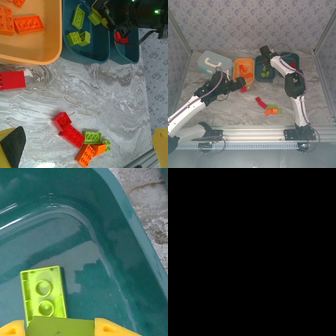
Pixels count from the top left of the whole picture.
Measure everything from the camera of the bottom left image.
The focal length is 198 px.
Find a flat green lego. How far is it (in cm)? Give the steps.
Location: (43, 292)
Endpoints: (23, 298), (63, 292)
Apparent size = √((63 - 23)² + (298 - 292)²) = 40 px
Real size ≈ 3.1 cm
Distance from the camera = focal length × real size / apparent size = 198 × 3.1 / 40 = 15.3 cm
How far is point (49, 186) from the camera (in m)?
0.15
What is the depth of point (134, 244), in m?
0.10
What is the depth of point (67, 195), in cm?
15.8
